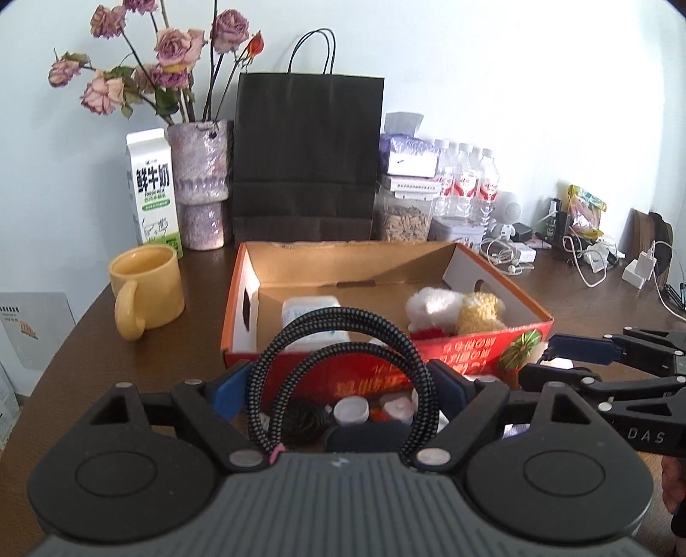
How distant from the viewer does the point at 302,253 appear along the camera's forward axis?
43.7cm

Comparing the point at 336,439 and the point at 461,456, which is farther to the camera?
the point at 336,439

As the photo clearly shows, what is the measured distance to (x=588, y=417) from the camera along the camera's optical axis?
6.2 centimetres

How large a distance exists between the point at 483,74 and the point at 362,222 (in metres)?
0.468

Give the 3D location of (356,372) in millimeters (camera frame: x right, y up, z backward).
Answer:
(13, -70, -254)

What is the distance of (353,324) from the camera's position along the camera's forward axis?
0.463ft

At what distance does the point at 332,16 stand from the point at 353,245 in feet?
1.595

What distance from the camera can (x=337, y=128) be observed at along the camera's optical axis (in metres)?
0.499

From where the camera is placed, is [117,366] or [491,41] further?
[491,41]

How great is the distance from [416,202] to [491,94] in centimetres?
36.0

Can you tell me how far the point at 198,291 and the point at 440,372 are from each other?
1.311ft

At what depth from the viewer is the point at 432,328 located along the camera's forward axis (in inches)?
13.93

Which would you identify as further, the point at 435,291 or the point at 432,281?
the point at 432,281

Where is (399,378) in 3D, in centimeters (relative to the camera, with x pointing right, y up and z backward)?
(5.1, -8.0, -26.9)

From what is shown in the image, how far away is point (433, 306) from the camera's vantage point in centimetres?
35.0

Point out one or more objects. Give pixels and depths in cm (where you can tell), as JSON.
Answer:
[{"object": "coiled black-and-grey braided cable", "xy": [343, 342]}, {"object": "small white cap", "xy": [351, 410], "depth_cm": 25.7}]

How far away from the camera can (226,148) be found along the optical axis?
498 millimetres

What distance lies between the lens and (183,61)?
33.3 centimetres
